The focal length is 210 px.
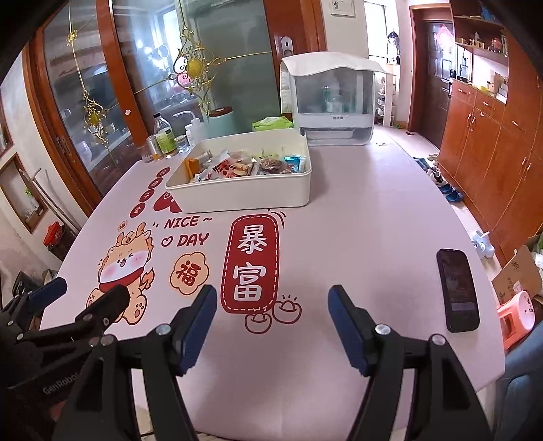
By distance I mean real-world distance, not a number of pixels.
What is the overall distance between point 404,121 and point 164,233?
3465mm

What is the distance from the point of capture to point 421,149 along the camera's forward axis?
1.947 meters

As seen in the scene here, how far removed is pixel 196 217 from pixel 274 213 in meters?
0.176

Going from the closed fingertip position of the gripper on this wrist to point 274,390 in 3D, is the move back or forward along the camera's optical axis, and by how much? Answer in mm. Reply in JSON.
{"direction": "forward", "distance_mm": 78}

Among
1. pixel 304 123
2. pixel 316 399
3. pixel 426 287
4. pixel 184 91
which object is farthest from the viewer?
pixel 184 91

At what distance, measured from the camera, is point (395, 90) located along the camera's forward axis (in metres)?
2.126

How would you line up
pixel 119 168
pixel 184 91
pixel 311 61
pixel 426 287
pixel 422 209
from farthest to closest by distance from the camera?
pixel 119 168
pixel 184 91
pixel 311 61
pixel 422 209
pixel 426 287

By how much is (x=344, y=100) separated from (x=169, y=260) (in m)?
0.610

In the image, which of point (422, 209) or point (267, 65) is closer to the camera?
point (422, 209)

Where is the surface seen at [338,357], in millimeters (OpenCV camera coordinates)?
(86, 162, 226)

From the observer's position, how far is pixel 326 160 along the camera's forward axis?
0.537m

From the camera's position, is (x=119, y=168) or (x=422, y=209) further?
(x=119, y=168)

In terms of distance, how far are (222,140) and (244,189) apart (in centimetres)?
25.7

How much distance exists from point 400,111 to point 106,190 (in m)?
3.726

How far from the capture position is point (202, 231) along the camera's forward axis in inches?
16.17

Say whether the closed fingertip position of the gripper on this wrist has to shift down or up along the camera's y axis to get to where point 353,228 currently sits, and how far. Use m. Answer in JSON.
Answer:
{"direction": "up", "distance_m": 0.046}

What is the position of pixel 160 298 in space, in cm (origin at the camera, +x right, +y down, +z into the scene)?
(-19.8, 11.5, 31.6)

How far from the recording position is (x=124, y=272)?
363mm

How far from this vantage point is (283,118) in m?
0.627

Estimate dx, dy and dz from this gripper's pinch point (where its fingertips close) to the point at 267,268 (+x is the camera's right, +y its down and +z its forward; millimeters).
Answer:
(-9, 20, 206)

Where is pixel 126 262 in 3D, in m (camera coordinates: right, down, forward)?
(-0.329, 0.066, 0.382)

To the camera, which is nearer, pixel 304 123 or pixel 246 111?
pixel 304 123

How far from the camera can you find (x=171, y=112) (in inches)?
26.58

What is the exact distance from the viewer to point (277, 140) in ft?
1.753

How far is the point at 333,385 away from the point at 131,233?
0.536 meters

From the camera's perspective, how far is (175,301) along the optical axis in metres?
0.310

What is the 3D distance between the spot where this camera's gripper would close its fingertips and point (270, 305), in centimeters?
17.6
